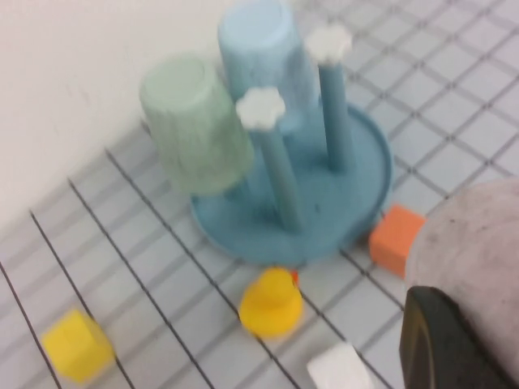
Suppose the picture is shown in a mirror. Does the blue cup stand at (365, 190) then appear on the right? no
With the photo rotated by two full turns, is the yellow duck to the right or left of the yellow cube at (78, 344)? right
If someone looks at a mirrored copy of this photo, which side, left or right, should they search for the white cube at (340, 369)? left
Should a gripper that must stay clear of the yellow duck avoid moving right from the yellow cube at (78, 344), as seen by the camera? yes
